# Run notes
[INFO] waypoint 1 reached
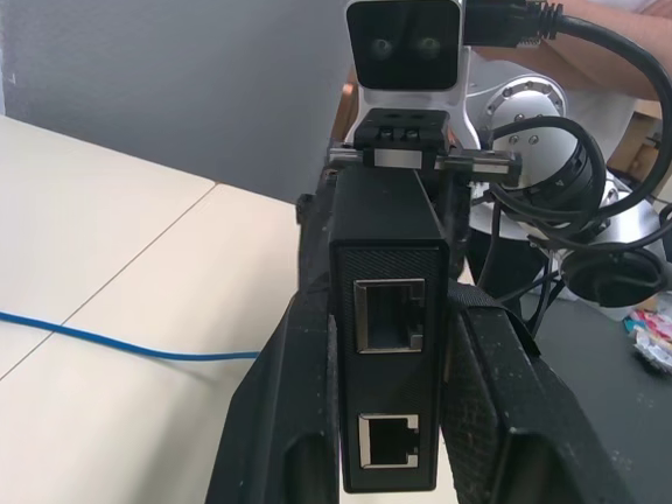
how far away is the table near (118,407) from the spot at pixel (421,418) 27.9 cm
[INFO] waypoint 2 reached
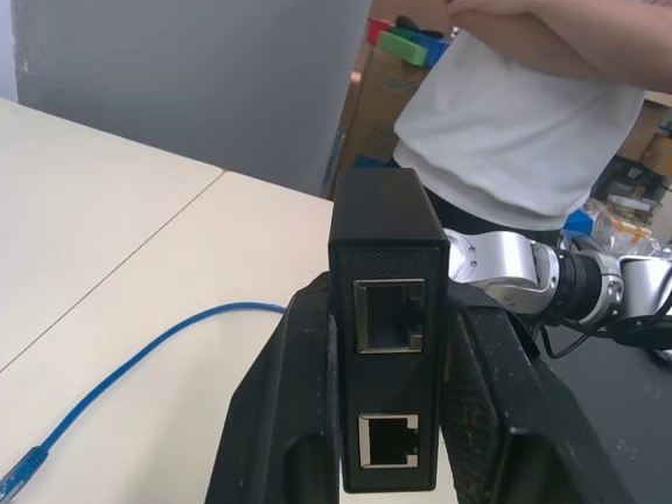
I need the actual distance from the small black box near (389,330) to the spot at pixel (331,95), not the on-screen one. 88.2 cm
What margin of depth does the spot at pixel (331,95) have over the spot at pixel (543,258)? 56.0 cm
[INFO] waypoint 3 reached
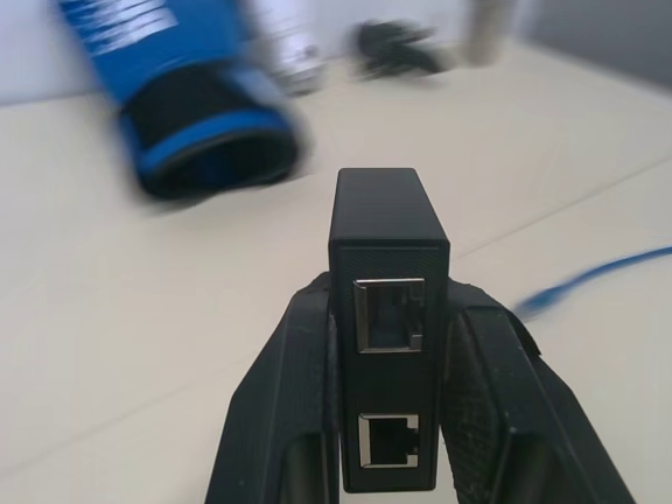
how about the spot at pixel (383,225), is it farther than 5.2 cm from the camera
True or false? True
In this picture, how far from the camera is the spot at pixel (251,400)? 6.3 cm
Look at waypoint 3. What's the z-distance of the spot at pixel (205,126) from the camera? 32.1 cm
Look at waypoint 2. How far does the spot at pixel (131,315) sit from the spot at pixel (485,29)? 56.4 cm
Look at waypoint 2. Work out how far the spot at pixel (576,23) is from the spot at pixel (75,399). 63.6 cm
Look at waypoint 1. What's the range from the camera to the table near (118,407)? 30.4 cm
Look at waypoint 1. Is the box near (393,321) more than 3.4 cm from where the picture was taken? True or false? True
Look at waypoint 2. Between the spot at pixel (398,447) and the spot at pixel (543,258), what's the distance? 29.4 cm
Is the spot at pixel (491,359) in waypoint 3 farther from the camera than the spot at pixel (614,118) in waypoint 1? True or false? False
